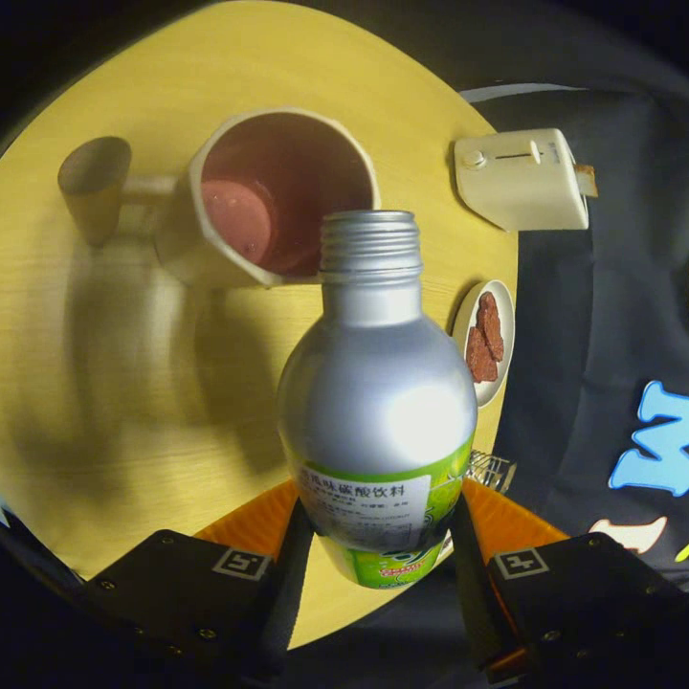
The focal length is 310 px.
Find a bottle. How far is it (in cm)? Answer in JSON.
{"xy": [376, 402], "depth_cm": 7.6}
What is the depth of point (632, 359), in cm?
52.0
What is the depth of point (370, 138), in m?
0.27
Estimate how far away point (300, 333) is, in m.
0.25
